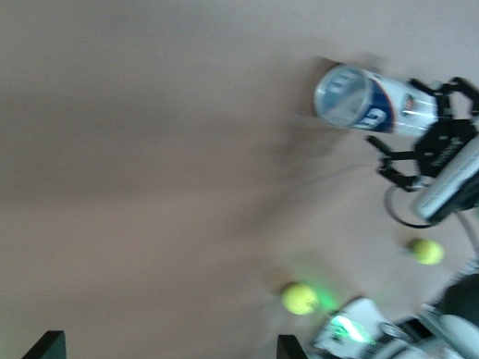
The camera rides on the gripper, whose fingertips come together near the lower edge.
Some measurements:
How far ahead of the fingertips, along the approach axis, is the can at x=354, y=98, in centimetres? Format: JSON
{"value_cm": 29.2}
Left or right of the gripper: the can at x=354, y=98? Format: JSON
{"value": "right"}
